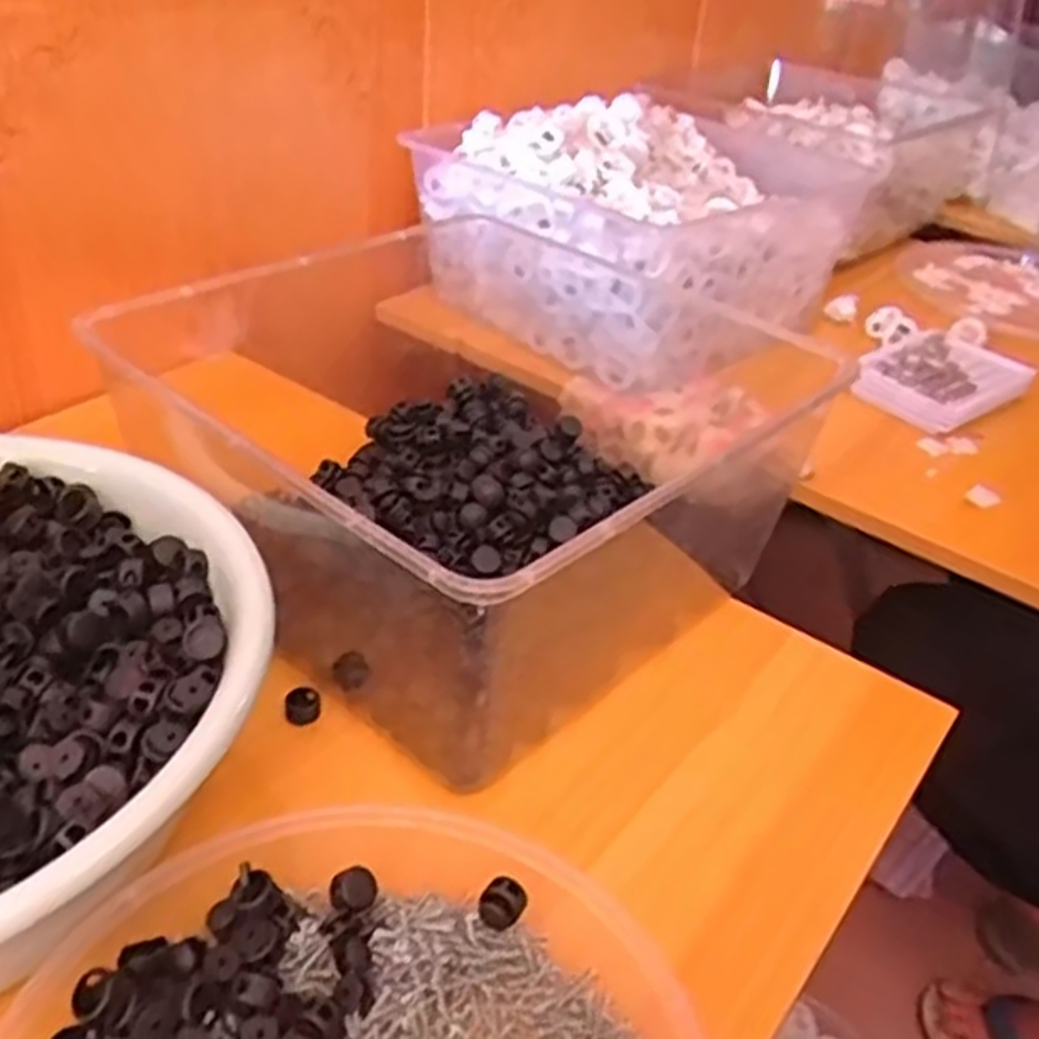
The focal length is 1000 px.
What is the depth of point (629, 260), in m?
0.804
